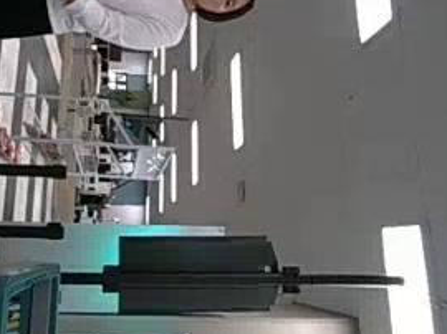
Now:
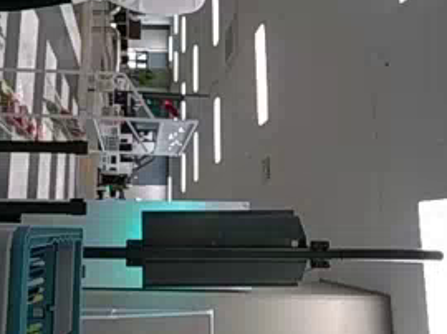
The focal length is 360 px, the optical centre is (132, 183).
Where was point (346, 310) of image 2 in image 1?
[316, 332]
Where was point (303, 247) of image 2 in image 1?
[275, 272]
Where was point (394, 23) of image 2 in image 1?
[357, 61]
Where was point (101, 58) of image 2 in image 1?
[82, 80]
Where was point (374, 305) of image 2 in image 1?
[343, 327]
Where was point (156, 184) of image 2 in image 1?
[134, 204]
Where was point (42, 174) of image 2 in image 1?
[19, 195]
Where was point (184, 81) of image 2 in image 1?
[163, 104]
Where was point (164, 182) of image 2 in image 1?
[142, 202]
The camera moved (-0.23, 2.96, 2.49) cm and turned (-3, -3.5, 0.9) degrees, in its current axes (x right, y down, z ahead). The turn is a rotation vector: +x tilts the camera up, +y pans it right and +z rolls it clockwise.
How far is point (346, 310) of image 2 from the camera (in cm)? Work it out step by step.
In image 1: (316, 332)
Lens distortion: small
With the camera's turn undone = (316, 332) rotated by (3, 3.5, -0.9) degrees = (343, 312)
Parallax in x = 343 - 346 = -3 px, too small to triangulate
Depth: about 217.2 cm
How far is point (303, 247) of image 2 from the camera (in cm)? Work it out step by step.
In image 1: (275, 272)
Lens distortion: small
With the camera's turn undone = (275, 272) rotated by (3, 3.5, -0.9) degrees = (301, 252)
Parallax in y = 252 - 247 = 5 px, too small to triangulate
Depth: about 150.3 cm
